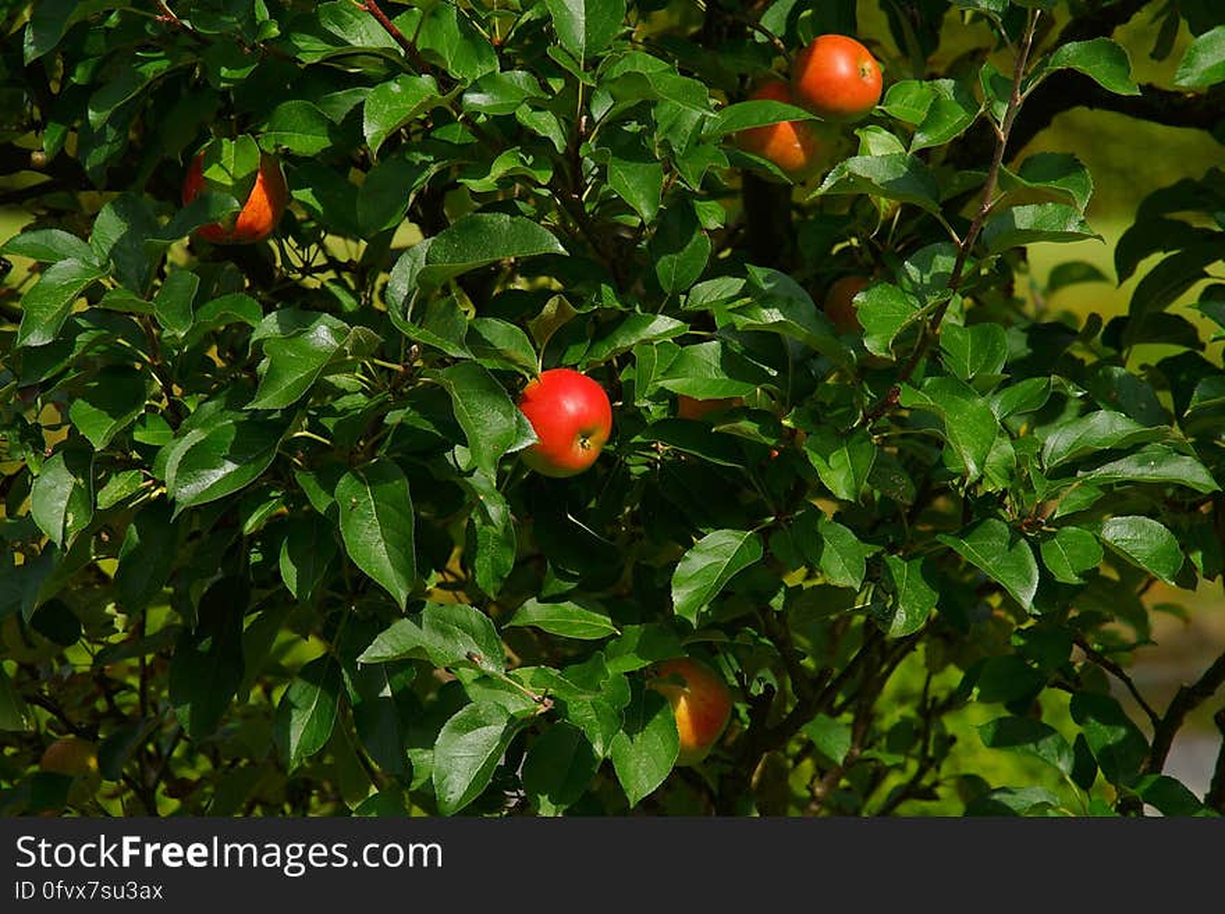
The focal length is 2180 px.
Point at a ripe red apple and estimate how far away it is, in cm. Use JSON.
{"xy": [565, 422], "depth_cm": 131.0}
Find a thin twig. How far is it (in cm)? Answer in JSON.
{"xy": [973, 227], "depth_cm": 128.1}
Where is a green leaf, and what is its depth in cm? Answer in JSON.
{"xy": [468, 251], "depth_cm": 128.3}
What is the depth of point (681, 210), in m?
1.43
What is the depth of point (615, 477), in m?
1.47
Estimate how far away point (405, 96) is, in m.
1.29
